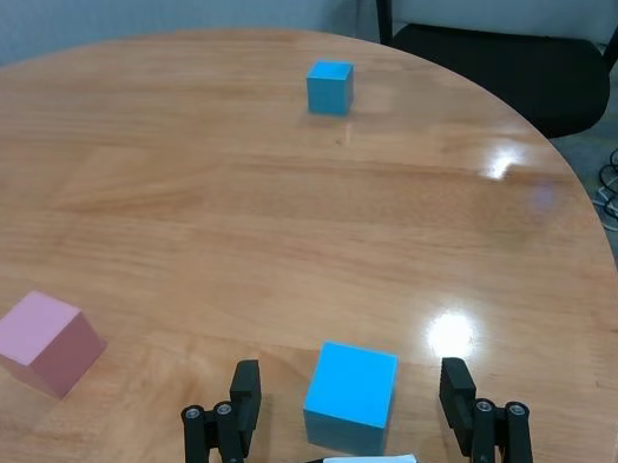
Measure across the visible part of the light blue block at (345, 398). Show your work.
Real size: about 3.0 cm
Edges: (308, 391), (391, 407)
Size in pixels = sqrt((391 - 308)^2 + (407 - 391)^2) = 85 px
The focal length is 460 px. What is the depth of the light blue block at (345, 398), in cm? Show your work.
Depth = focal length * real size / size in pixels = 460 * 3.0 / 85 = 16.2 cm
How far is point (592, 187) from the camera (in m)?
1.472
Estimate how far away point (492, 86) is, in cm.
104.3
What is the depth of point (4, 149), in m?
0.356
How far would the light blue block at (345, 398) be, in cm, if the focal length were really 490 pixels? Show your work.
Depth = focal length * real size / size in pixels = 490 * 3.0 / 85 = 17.3 cm
